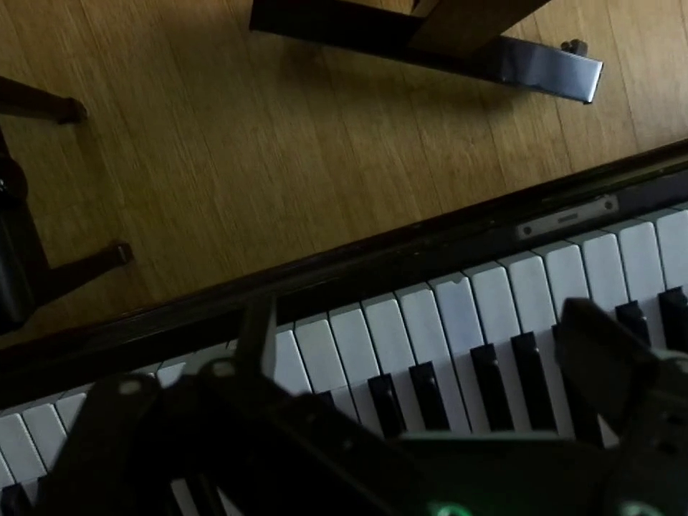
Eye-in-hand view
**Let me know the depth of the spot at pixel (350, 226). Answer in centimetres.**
Approximately 108.6 cm

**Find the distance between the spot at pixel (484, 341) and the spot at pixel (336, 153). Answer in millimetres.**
Approximately 767 mm

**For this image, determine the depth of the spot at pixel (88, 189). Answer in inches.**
Approximately 40.9 in

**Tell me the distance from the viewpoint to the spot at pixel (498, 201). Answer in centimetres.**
Approximately 39.8 cm

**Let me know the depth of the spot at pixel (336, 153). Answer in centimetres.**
Approximately 105.8 cm

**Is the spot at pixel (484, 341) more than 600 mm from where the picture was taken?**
No

